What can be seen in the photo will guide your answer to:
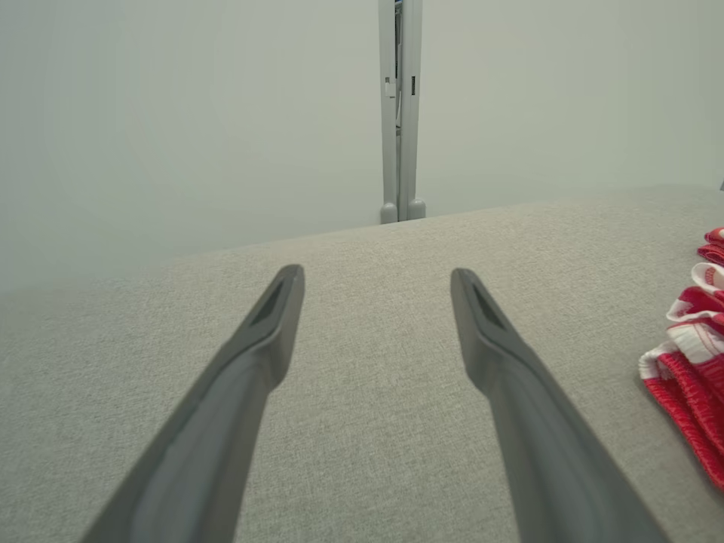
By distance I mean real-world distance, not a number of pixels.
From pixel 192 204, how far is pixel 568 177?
2.891ft

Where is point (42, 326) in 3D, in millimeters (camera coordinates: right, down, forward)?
(-281, 49, 319)

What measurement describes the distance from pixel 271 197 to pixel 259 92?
20.3 cm

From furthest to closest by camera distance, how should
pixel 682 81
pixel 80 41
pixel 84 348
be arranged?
1. pixel 682 81
2. pixel 80 41
3. pixel 84 348

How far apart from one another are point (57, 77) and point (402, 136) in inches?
24.40

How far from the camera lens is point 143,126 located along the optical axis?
647 mm

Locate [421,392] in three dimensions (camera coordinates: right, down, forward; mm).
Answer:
(39, 77, 237)

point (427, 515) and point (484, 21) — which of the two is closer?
point (427, 515)

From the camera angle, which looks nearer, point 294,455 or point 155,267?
point 294,455

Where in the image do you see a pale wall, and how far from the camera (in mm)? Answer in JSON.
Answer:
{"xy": [148, 113], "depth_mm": 639}

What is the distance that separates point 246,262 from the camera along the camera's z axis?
396 millimetres

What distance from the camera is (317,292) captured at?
332 millimetres

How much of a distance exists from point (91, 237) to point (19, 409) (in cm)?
59.3

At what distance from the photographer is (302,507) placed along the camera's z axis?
187 mm

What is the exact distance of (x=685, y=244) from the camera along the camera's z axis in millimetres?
377

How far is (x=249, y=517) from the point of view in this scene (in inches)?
7.23

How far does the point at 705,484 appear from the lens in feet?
0.607

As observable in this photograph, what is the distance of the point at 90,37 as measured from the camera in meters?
0.561
